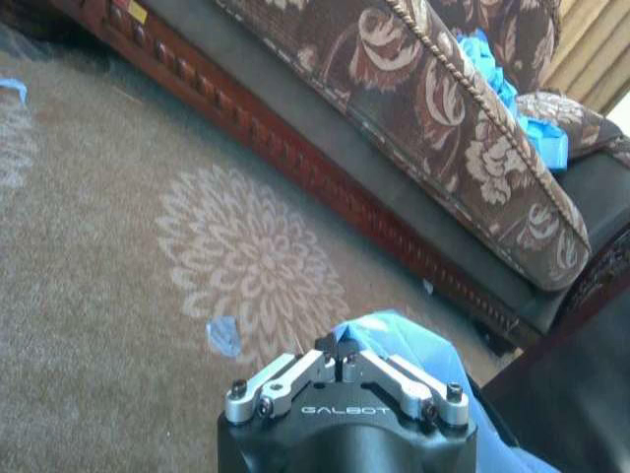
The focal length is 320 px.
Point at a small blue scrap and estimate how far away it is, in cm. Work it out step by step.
Pixel: (221, 330)
Edge pixels: (209, 341), (238, 333)
Apparent size = √((238 − 209)² + (341 − 333)²) = 30 px
Real size ≈ 4.7 cm
Depth = focal length × real size / apparent size = 320 × 4.7 / 30 = 50.1 cm
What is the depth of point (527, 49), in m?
1.371
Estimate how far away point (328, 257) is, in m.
0.838
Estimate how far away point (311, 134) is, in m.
0.720
